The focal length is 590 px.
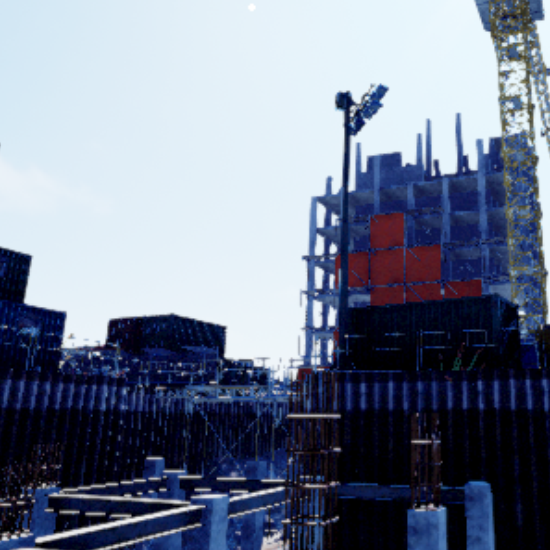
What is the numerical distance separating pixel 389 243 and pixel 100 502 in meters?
49.9

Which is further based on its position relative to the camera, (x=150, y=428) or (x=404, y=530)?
(x=150, y=428)

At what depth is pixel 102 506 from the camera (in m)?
15.3

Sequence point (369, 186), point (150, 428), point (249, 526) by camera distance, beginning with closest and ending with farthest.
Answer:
1. point (249, 526)
2. point (150, 428)
3. point (369, 186)

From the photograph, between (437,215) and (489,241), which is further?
(437,215)

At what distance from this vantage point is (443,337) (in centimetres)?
2029

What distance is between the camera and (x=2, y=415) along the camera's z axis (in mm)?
20718

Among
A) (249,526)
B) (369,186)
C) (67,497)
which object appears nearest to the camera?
(67,497)

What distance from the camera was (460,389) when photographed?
60.5 feet

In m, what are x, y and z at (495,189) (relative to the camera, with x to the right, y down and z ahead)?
(25.25, -9.72, 63.53)

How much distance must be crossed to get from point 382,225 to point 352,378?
44087mm

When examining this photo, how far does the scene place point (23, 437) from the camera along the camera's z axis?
21.3 meters

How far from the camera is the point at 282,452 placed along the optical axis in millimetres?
42367

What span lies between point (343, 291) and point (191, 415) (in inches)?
644

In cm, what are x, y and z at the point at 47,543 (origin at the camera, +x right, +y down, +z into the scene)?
(-341, 418, 1034)

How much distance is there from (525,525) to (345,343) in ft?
27.5

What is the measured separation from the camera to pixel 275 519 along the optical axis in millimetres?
34291

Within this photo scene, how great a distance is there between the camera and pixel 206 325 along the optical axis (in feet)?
148

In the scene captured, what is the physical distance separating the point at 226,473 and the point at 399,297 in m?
29.8

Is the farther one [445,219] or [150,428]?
[445,219]

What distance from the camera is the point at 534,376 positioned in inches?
683

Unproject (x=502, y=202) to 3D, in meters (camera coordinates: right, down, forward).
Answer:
(27.66, -8.74, 67.26)

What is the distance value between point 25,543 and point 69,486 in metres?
13.8
